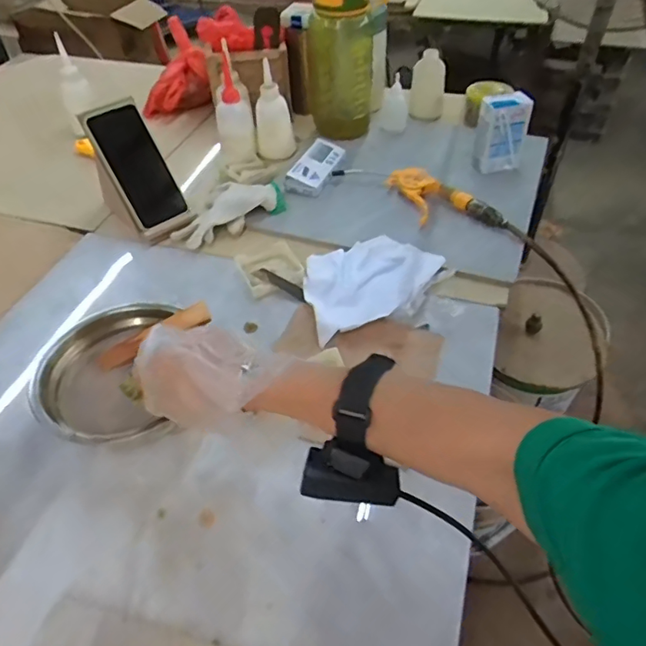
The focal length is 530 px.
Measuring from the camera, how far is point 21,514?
48.0cm

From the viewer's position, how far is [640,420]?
161.2cm

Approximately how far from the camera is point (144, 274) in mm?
699

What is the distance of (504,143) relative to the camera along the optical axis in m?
0.840

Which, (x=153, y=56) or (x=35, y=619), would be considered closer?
(x=35, y=619)

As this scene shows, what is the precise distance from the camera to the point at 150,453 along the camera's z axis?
53.0 cm

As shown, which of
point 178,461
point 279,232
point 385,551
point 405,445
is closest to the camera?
point 405,445

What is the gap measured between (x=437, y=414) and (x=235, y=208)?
53.0 centimetres

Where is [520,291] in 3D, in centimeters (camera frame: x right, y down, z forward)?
(45.8, -7.2, 122.9)

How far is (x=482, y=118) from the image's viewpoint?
813 mm

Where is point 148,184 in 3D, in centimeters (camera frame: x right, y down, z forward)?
(-25.9, -20.4, 78.4)

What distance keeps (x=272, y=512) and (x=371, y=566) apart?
0.100 m

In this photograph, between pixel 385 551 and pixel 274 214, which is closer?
pixel 385 551

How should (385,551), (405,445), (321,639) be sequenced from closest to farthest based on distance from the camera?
1. (405,445)
2. (321,639)
3. (385,551)

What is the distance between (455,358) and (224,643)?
0.374 m

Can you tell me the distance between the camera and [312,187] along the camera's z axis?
32.55 inches

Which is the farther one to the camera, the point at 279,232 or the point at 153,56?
the point at 153,56

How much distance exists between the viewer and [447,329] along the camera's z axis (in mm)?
631

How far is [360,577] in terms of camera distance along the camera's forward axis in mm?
446

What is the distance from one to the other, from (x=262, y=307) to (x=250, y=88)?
50.0 centimetres

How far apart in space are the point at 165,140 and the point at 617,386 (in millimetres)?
1406

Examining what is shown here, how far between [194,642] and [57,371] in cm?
28.6

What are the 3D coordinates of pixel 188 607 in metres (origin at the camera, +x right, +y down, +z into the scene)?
(-0.109, 0.231, 0.430)
